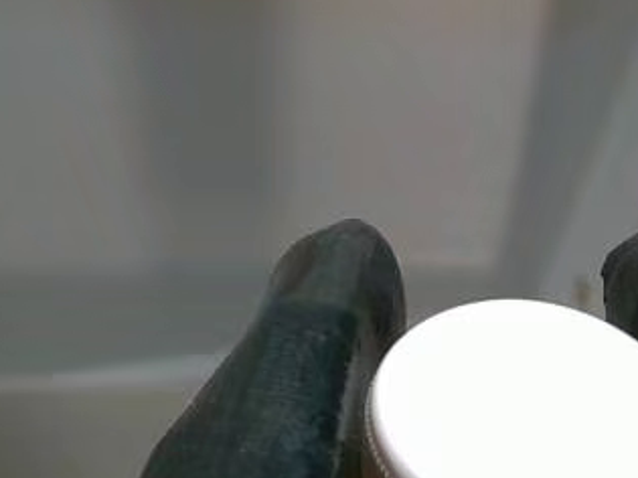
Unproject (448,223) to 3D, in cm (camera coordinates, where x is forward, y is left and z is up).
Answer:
(40.3, -6.5, 0.8)

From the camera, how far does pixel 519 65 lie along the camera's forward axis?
1.128ft

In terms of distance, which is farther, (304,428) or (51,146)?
(51,146)

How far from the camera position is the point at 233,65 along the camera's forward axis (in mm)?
345

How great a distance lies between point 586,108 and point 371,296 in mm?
264

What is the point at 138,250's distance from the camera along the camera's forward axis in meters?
0.412

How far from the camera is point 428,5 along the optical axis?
32.6cm

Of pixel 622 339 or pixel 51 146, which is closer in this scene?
pixel 622 339

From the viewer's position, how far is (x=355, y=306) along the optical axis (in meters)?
0.078

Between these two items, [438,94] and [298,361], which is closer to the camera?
[298,361]

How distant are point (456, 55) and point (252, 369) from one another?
295 mm

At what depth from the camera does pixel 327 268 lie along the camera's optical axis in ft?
0.277

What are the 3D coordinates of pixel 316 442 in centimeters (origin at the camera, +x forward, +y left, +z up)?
(6.1, 0.0, -1.5)

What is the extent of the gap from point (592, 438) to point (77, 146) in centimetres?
33.7

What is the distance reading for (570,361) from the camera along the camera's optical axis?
0.233 ft

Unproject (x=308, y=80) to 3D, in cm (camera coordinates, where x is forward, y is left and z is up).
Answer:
(35.0, 0.4, 6.8)

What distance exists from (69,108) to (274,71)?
8.7cm

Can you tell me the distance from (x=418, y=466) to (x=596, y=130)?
0.917ft

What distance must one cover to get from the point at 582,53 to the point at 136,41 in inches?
6.96

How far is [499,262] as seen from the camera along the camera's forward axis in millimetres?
412

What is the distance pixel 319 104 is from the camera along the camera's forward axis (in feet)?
1.178
